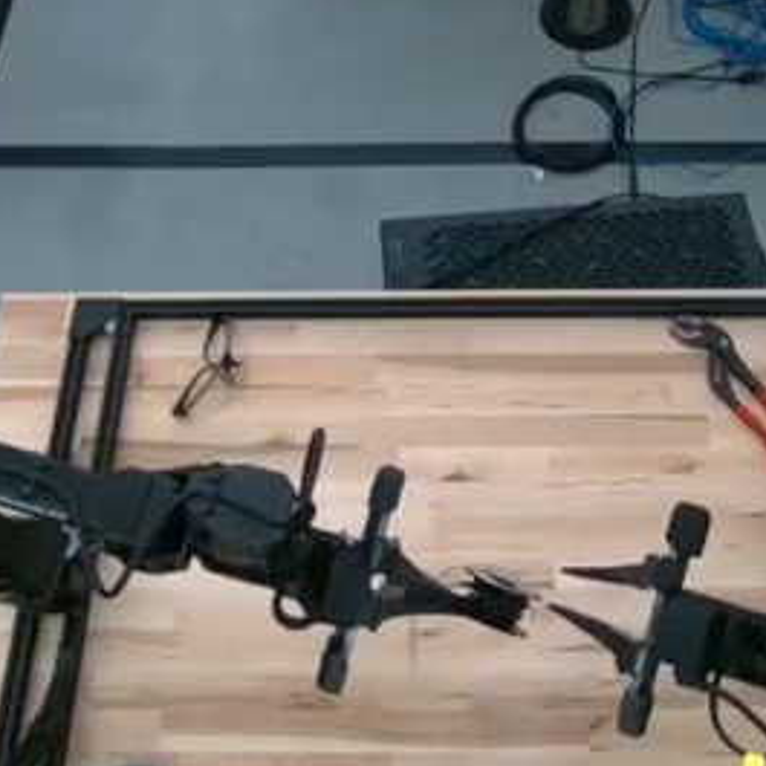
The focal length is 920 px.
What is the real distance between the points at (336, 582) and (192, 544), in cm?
11.4
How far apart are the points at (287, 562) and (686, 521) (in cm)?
30.7
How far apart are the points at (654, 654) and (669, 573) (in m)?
0.063
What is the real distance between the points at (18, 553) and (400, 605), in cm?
40.7
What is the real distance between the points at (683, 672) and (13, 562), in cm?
62.9
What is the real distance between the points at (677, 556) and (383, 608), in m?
0.236
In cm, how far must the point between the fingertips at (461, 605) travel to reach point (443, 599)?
1.8
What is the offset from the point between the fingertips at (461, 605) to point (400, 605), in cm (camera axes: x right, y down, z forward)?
-4.8, -0.3, -1.7
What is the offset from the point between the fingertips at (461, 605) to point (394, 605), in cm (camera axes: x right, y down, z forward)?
-5.3, -0.4, -2.0
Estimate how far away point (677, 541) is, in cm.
70.4
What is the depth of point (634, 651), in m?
0.715
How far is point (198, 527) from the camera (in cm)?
68.2
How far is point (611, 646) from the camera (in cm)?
71.7
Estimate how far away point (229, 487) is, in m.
0.645
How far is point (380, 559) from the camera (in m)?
0.730
